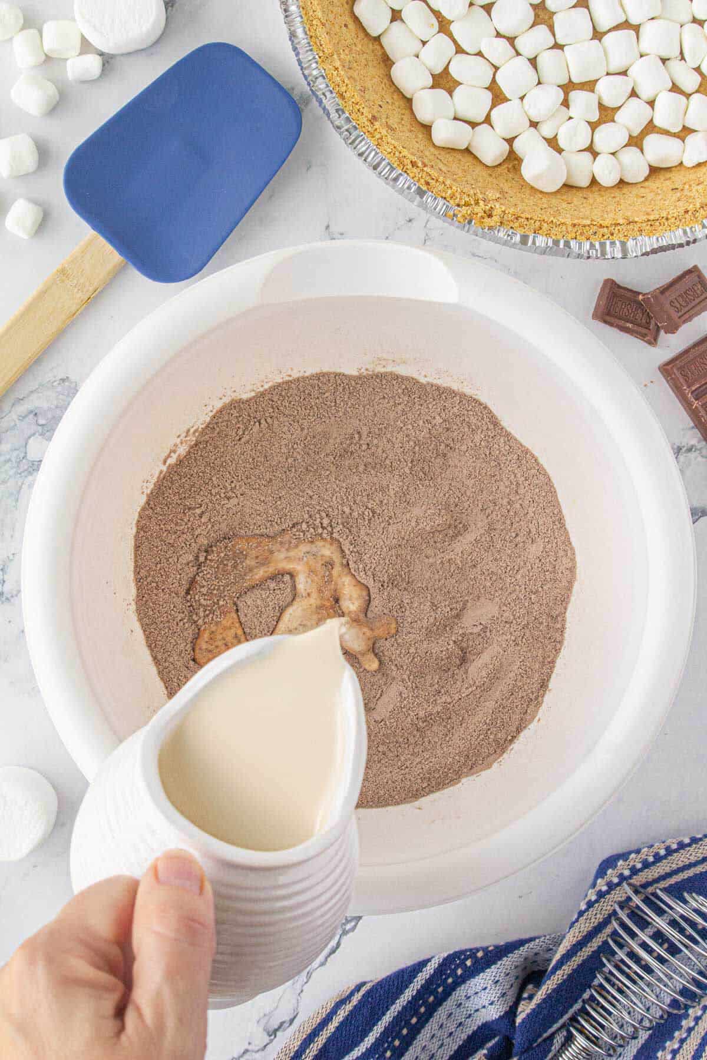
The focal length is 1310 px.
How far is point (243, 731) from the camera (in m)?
0.405
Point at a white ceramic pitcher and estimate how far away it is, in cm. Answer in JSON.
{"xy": [240, 879], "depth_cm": 37.2}
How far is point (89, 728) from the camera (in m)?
0.477
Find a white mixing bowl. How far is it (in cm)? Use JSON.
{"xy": [415, 343], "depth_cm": 52.2}
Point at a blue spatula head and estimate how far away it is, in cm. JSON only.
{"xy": [184, 160], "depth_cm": 52.8}
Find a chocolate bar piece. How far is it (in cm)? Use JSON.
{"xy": [625, 312], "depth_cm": 53.4}
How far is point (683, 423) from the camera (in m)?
0.543
